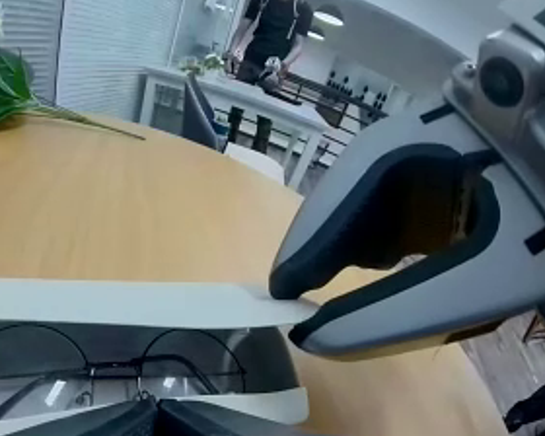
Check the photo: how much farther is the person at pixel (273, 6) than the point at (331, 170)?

It's 201.8 centimeters deeper.

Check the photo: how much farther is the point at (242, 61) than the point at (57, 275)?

It's 215.4 centimeters deeper.

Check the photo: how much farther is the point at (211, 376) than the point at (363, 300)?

It's 2.4 centimeters deeper.

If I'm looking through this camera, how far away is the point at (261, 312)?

That's 12.2 centimeters.

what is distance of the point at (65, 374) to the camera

9.2 centimeters.

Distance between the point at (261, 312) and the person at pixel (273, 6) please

My estimate is 264.7 centimeters.

